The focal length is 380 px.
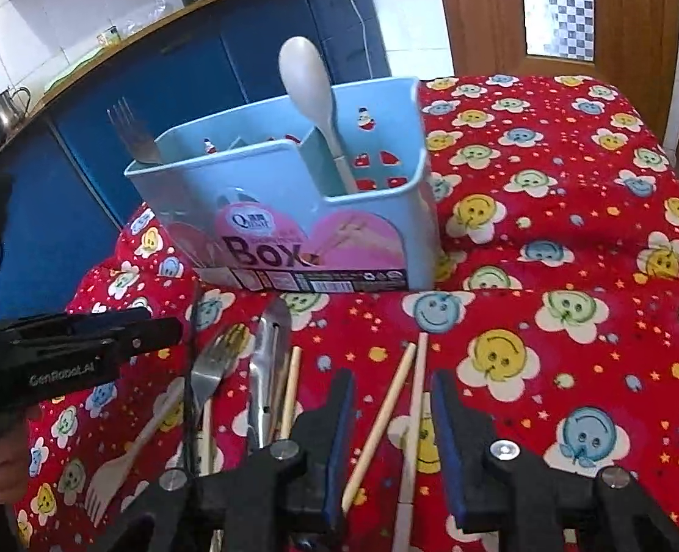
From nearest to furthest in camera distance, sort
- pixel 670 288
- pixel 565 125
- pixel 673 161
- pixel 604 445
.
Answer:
pixel 604 445, pixel 670 288, pixel 565 125, pixel 673 161

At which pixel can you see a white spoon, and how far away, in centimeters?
(307, 87), 19.2 centimeters

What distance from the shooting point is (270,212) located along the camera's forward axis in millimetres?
195

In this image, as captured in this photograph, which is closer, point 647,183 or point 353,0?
point 647,183

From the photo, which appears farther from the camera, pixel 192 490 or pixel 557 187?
pixel 557 187

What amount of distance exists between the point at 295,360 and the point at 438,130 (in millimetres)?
248

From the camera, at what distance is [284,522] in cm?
6.1

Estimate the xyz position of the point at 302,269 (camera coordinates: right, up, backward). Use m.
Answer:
(-0.022, 0.004, -0.227)

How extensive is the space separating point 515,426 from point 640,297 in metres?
0.10

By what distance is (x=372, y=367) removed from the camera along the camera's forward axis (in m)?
0.19

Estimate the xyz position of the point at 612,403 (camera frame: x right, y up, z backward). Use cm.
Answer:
(12.3, -5.9, -13.0)

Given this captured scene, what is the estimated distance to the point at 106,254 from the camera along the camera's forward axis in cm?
70.8

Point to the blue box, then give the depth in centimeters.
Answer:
[292, 203], 18.7 centimeters

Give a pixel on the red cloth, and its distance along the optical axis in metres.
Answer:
[603, 203], 0.208 metres

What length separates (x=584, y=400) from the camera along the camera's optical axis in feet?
0.45

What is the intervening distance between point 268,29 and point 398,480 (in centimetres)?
110.4

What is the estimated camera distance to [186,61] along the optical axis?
2.389 ft

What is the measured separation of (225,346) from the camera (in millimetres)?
226

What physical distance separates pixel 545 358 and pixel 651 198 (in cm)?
16.3

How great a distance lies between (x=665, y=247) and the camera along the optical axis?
0.18 meters
